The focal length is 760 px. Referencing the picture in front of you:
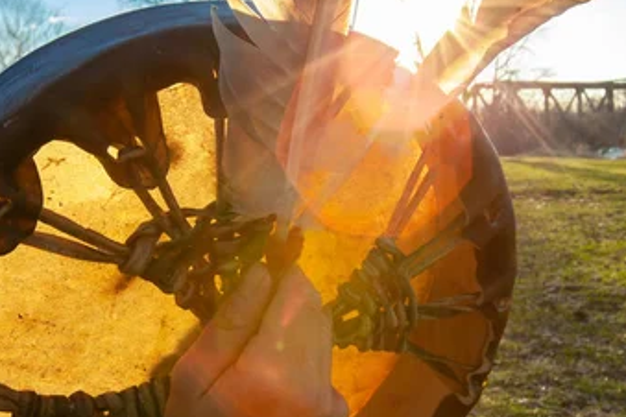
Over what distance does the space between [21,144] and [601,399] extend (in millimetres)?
3072

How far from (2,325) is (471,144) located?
30.0 inches

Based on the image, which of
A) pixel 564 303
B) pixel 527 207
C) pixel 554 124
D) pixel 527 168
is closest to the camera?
pixel 564 303

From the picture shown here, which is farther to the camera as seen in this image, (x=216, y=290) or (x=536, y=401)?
(x=536, y=401)

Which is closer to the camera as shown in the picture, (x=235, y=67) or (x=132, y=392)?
(x=235, y=67)

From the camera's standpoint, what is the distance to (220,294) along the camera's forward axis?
106cm

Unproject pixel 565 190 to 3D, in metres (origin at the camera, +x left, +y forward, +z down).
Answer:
(-3.99, 11.85, -0.28)

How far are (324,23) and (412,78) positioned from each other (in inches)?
6.2

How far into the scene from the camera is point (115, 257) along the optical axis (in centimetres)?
107

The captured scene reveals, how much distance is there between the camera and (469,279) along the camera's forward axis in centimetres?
130

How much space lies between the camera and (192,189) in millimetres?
1146

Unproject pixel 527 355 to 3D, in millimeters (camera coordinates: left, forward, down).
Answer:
(-1134, 4025, 775)

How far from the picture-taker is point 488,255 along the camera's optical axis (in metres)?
1.22

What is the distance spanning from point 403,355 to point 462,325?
0.13 m

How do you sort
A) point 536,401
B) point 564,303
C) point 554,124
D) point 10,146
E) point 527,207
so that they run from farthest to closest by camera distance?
point 554,124, point 527,207, point 564,303, point 536,401, point 10,146

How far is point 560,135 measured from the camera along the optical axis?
25.9 metres

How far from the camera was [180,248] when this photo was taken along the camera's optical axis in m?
1.03

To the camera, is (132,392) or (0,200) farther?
(132,392)

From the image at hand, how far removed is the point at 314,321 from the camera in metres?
0.95

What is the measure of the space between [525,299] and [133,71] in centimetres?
460

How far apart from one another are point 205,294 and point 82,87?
1.06 ft

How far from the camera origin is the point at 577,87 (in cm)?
2542

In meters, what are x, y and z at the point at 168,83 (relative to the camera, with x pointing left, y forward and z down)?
(0.18, 0.99, -0.16)
